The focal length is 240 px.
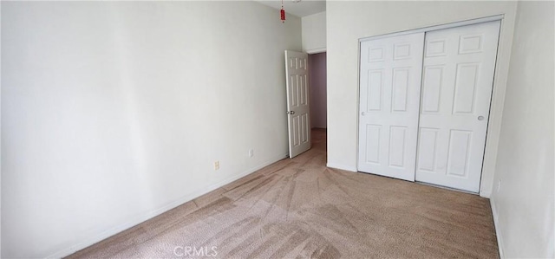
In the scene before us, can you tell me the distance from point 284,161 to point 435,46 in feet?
8.68

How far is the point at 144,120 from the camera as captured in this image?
241 cm

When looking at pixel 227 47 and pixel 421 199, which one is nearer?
pixel 421 199

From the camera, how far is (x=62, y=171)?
1930 millimetres

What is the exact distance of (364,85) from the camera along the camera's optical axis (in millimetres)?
3244

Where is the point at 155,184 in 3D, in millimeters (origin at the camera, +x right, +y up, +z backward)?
(-1295, -590, -2549)

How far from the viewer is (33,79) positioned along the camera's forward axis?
175 cm

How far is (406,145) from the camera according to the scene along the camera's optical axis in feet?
10.1

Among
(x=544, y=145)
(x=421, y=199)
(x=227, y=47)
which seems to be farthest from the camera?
(x=227, y=47)

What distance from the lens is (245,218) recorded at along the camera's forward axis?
2.41 m

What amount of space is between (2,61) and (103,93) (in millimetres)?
607

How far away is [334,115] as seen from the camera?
11.6ft

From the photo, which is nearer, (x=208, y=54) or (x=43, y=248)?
(x=43, y=248)

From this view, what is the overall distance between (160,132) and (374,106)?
2.65 metres

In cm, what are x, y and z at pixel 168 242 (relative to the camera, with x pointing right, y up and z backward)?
(-96, -99, -211)

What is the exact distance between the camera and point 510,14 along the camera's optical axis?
2277mm

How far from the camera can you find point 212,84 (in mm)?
3002

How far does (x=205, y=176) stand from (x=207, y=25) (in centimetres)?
185

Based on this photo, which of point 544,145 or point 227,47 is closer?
point 544,145

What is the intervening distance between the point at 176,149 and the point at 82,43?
4.16ft

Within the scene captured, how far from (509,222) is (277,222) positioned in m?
1.76

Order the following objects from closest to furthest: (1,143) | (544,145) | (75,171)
(544,145) → (1,143) → (75,171)

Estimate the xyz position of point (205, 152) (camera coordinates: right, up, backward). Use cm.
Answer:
(-90, -29, -300)
